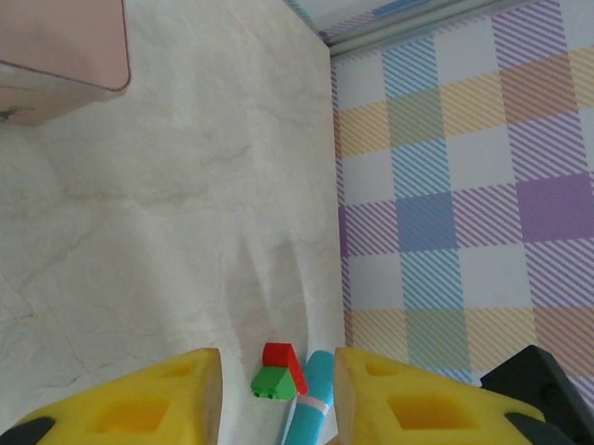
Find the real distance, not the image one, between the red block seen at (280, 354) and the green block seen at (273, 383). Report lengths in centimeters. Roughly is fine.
3
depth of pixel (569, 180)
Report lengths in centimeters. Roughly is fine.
60
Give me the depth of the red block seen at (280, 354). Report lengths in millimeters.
461
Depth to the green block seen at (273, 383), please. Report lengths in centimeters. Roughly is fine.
44
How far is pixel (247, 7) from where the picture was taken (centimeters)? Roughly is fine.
52
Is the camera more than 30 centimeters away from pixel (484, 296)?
Yes.
